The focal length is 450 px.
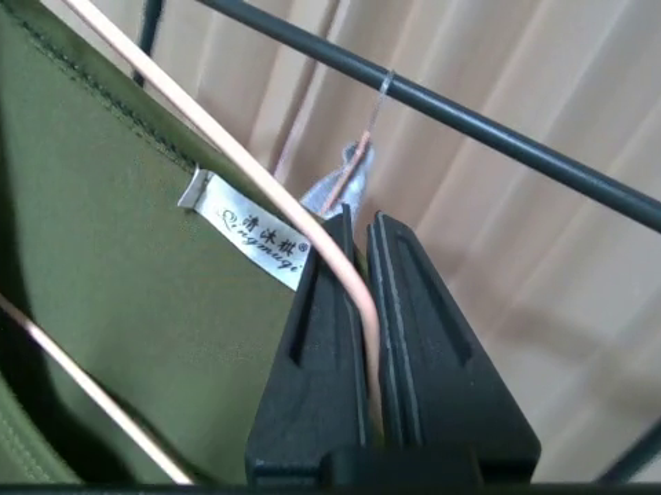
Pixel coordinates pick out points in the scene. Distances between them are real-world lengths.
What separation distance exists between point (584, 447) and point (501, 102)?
57.8cm

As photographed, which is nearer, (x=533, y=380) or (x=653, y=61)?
(x=653, y=61)

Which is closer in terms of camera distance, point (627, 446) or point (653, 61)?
point (653, 61)

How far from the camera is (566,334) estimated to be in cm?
67.2

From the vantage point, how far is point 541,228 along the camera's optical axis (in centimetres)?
62.8

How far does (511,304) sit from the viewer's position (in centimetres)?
69.0

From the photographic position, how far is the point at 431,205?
67.8cm

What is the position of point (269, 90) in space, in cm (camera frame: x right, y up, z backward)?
(-9.5, 24.8, -70.4)

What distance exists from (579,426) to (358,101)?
0.628 metres

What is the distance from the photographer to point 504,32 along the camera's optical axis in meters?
0.552

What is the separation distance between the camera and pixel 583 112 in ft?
1.811

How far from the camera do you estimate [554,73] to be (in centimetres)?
54.8

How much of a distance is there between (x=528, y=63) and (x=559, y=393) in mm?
505

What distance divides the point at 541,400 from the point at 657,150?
0.420 metres

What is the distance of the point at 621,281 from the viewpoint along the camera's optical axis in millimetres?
612

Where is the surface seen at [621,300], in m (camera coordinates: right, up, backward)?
(0.408, -0.074, -0.622)

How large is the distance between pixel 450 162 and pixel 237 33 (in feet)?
1.244

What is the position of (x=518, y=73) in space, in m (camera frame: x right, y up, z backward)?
(0.238, 0.220, -0.564)

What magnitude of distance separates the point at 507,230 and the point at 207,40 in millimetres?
542

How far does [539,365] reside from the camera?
27.94 inches
